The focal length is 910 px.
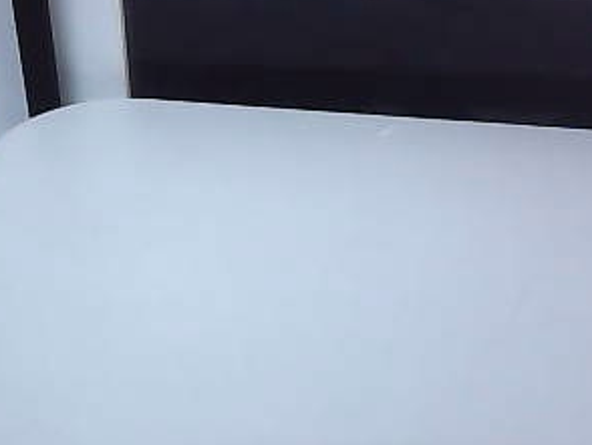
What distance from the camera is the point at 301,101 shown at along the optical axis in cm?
36.9

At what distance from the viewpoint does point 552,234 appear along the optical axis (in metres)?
0.294

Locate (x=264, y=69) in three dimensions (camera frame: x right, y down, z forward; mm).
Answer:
(-12, -59, 361)

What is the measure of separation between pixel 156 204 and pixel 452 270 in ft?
0.317

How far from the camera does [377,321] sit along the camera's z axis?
25.7cm

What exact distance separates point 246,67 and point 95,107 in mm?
61

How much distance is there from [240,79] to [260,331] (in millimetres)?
143

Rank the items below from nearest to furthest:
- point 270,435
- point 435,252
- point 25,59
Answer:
point 270,435 < point 435,252 < point 25,59

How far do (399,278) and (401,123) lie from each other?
3.51 inches

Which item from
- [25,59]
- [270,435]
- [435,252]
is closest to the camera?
[270,435]

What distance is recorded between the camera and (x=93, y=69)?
0.363 m

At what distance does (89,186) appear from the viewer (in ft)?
1.009

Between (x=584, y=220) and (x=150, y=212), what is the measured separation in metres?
0.136

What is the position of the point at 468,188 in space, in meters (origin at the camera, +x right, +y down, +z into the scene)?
(0.056, -0.011, 0.314)

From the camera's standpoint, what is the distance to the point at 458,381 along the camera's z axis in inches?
9.41

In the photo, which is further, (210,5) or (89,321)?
(210,5)

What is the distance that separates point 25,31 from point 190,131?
0.255 ft

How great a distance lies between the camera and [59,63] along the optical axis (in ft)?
1.198

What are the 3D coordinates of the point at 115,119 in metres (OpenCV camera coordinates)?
(-0.067, -0.039, 0.341)

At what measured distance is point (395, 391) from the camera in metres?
0.235

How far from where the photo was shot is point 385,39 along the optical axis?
34.8 cm

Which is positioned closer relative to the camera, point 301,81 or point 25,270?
point 25,270

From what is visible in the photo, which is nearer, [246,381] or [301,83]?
[246,381]
